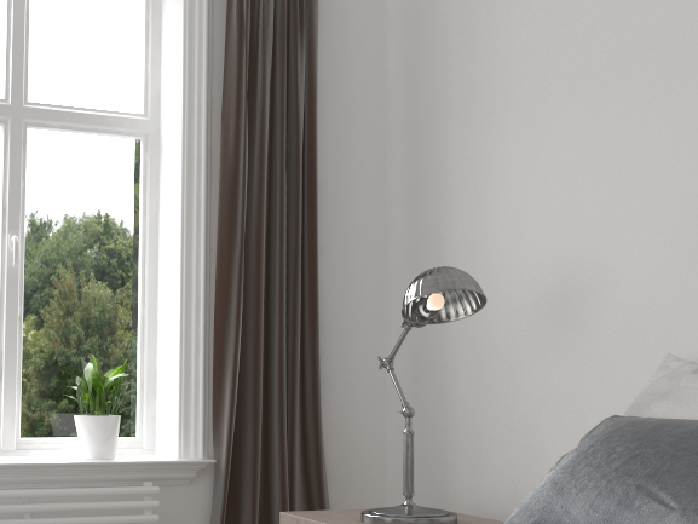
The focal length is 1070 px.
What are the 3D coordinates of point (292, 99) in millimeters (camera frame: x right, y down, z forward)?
(-213, -599, 4005)

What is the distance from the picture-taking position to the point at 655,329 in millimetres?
2900

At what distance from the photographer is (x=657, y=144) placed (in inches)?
116

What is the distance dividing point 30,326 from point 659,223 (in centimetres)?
226

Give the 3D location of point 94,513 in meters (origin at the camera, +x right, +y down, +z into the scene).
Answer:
(-0.87, 0.86, 3.59)

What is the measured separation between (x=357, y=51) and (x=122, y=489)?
192 centimetres

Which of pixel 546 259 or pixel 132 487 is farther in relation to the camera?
pixel 132 487

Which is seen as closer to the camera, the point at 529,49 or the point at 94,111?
the point at 529,49

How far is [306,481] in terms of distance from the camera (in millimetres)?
3896

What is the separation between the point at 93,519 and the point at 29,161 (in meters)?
1.38

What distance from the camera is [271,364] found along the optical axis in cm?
387

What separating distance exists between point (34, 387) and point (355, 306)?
125 cm

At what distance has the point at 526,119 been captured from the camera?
11.4 feet

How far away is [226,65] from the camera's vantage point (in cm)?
391

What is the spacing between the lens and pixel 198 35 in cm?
398

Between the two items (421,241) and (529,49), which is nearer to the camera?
(529,49)

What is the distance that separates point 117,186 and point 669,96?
2.12 metres

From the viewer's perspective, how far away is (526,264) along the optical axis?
3.41 meters

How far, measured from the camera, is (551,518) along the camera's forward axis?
2143 millimetres

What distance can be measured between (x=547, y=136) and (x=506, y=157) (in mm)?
214

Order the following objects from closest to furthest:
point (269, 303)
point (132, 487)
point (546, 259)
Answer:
point (546, 259)
point (132, 487)
point (269, 303)

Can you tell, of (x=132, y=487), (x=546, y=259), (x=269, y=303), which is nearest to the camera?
(x=546, y=259)

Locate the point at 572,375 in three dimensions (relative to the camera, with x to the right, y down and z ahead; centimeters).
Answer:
(65, 33, 318)
